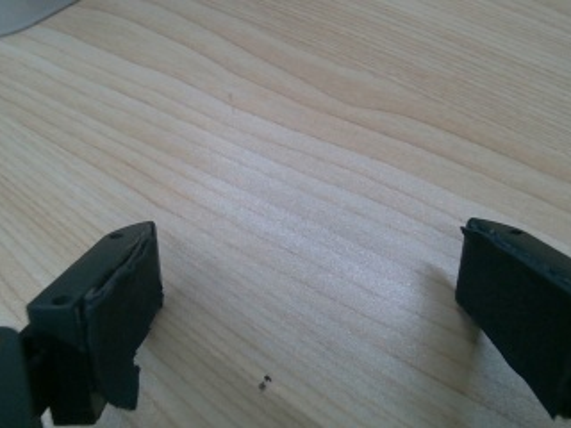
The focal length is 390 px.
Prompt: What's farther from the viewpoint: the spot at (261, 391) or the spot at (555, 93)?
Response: the spot at (555, 93)

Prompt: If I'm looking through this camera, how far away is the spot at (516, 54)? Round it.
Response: about 0.15 meters

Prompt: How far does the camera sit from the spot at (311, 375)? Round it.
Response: about 0.09 meters

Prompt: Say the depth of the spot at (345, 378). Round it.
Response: about 0.09 meters

